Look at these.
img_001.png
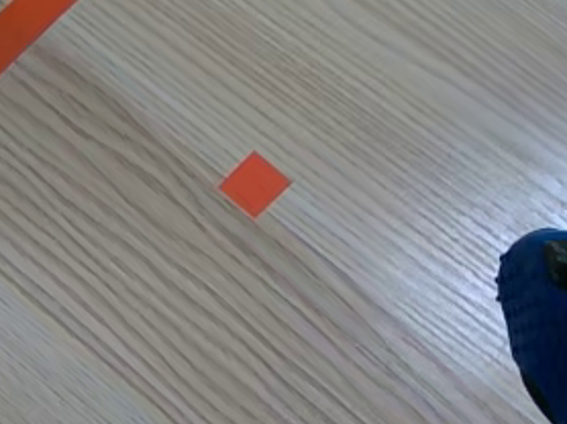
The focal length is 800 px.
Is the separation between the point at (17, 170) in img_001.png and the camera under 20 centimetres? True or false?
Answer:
false
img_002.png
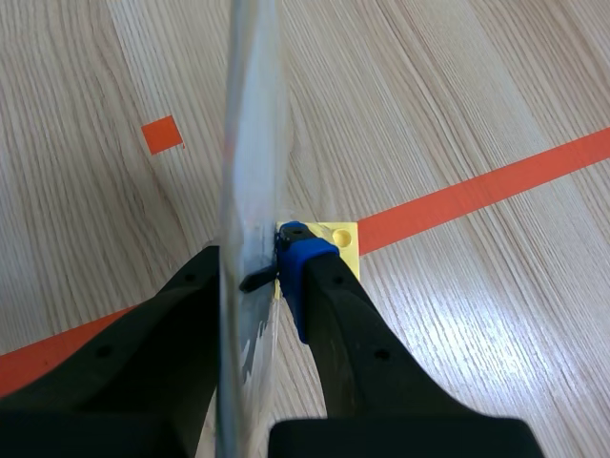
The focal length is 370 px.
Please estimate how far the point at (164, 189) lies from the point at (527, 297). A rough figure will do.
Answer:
about 23 centimetres
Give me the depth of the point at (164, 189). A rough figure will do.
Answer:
about 22 centimetres
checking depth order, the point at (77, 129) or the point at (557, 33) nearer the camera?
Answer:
the point at (77, 129)
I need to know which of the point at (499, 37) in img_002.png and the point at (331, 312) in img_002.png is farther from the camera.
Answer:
the point at (499, 37) in img_002.png
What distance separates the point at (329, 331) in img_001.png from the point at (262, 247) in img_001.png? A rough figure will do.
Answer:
about 4 centimetres
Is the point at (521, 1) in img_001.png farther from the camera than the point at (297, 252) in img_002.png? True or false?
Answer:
true
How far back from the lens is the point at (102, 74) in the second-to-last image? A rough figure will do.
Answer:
about 31 centimetres
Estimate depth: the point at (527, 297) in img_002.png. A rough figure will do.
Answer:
about 23 centimetres
